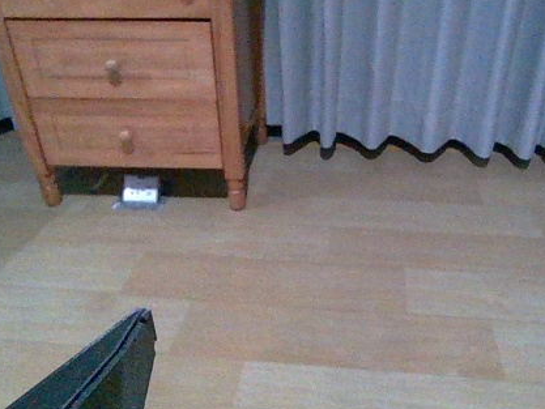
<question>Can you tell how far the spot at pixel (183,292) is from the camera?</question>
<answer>Approximately 37.5 in.</answer>
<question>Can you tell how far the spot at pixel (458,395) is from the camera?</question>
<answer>Approximately 28.4 in.</answer>
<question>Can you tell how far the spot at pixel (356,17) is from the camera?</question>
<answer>Approximately 46.2 in.</answer>
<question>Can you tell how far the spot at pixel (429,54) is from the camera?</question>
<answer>Approximately 47.1 in.</answer>
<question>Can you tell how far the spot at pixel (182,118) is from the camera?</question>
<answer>Approximately 40.5 in.</answer>
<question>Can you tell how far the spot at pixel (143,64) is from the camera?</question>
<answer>Approximately 38.8 in.</answer>
